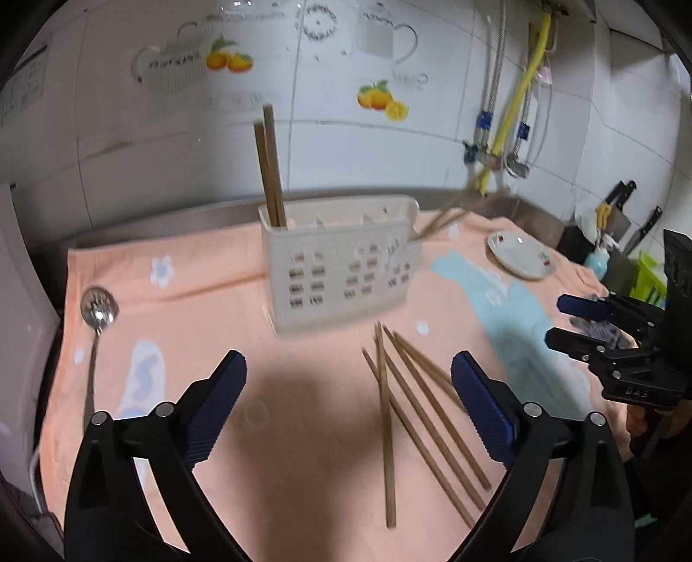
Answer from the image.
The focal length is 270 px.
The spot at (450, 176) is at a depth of 51cm.
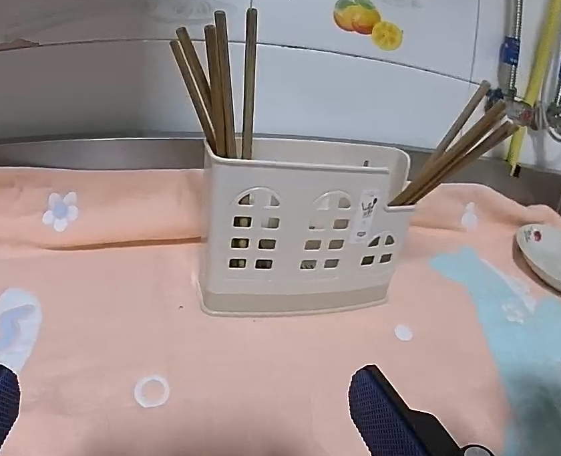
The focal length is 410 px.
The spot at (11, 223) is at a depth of 38cm.
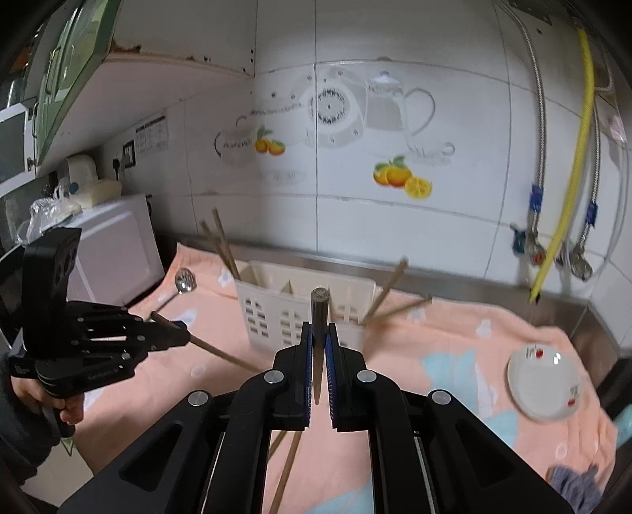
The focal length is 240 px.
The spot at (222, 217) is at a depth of 52cm.
